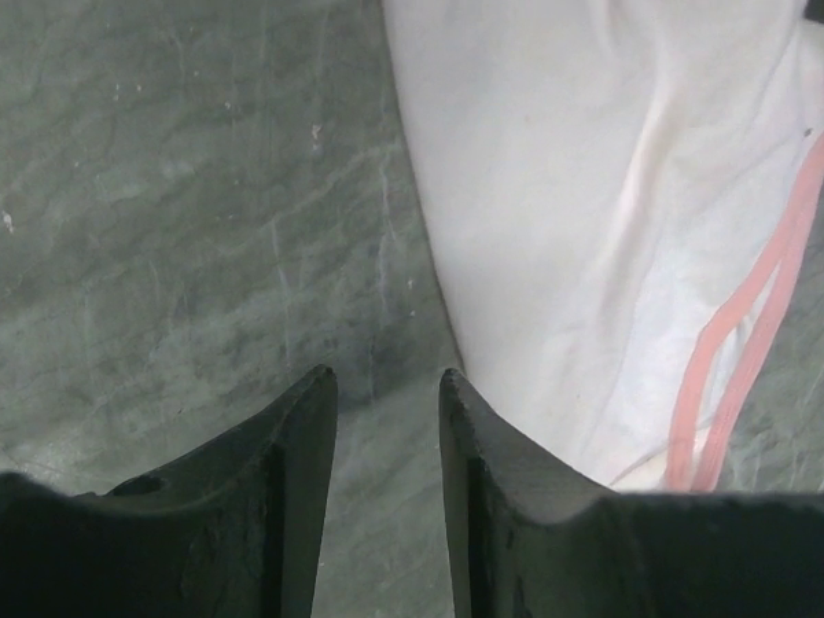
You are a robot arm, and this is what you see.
Test item: indicate whether the garment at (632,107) is located left or right of the gripper.
right
Approach-axis distance from fingertips to the garment, please.
9.2 centimeters
